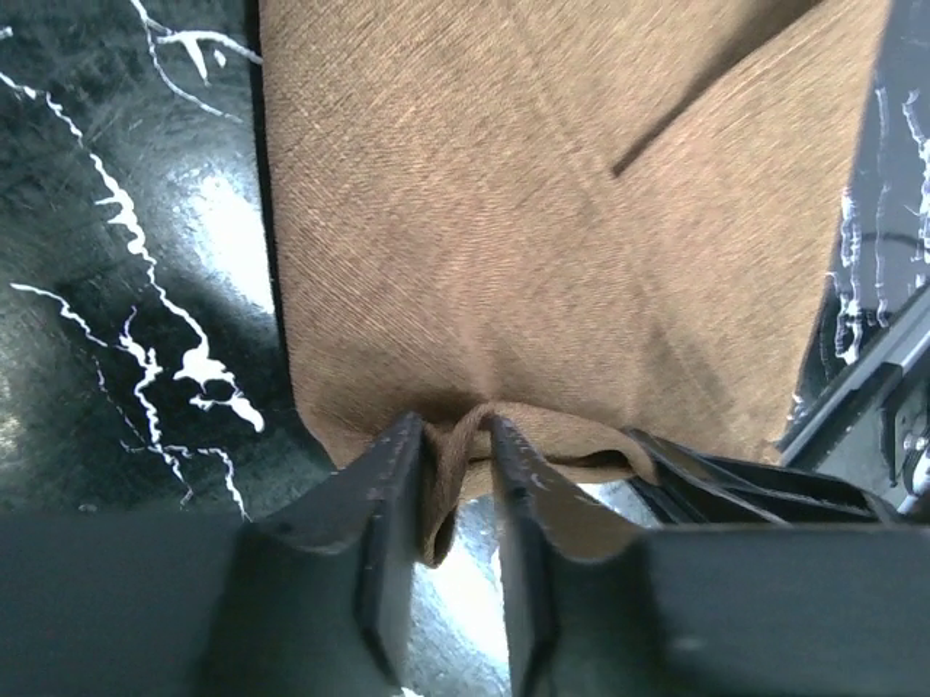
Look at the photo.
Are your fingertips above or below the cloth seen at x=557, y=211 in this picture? below
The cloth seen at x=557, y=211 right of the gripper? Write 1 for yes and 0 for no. 1
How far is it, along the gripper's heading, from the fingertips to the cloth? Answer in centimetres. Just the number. 6.3
